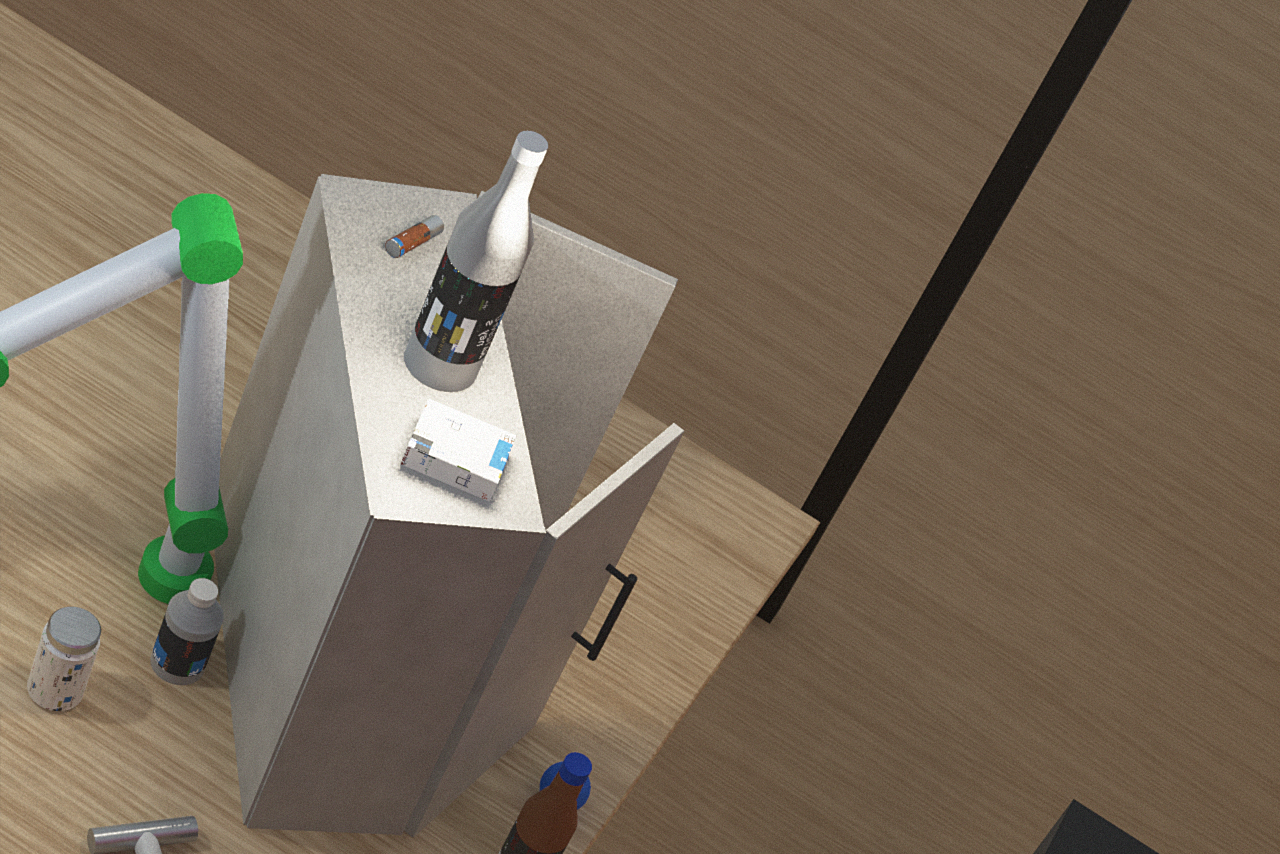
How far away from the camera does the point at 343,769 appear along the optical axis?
9.669 feet

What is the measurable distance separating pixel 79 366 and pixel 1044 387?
2.529 metres

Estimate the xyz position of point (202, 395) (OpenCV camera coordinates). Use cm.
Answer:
(-45.2, -3.3, 293.8)

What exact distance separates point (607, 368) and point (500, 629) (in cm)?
41.7

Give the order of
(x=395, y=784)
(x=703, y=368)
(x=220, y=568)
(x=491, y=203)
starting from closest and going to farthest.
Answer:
(x=491, y=203) → (x=395, y=784) → (x=220, y=568) → (x=703, y=368)

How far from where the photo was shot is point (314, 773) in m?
2.943

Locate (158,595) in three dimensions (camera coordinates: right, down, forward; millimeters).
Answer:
(-534, 187, 3154)

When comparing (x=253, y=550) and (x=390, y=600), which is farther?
(x=253, y=550)

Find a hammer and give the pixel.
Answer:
[142, 835]

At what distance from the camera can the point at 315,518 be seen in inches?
111.88

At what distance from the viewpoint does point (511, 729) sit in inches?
122.88

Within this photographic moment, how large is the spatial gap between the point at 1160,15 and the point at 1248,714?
82.43 inches

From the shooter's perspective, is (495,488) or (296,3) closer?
(495,488)

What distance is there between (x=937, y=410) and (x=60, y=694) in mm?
2600

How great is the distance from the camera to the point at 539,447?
3.228m

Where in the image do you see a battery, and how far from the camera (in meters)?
[414, 236], 2.916 meters

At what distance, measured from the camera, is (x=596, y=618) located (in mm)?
3368

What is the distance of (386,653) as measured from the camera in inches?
110.79

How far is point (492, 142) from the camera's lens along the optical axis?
17.689 feet
